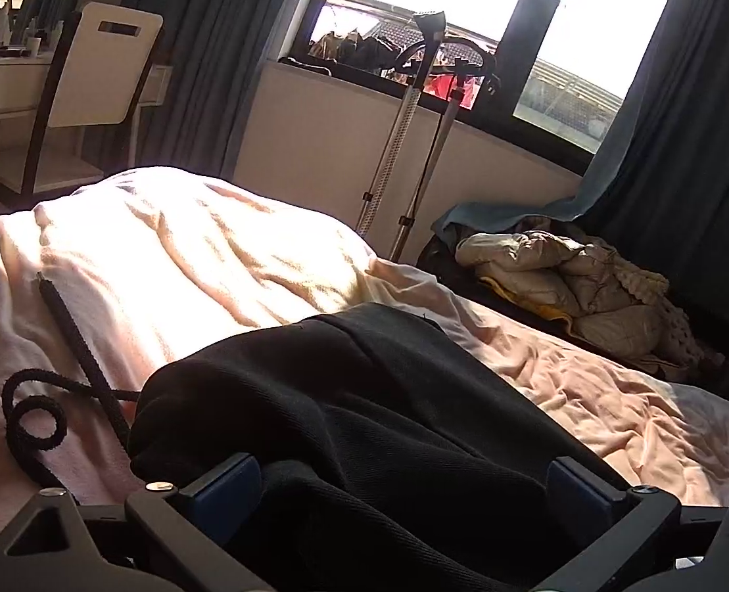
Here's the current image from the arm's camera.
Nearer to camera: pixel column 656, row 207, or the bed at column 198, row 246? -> The bed at column 198, row 246.
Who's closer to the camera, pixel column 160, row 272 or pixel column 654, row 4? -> Pixel column 160, row 272.
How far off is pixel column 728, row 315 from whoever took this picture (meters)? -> 1.67m.
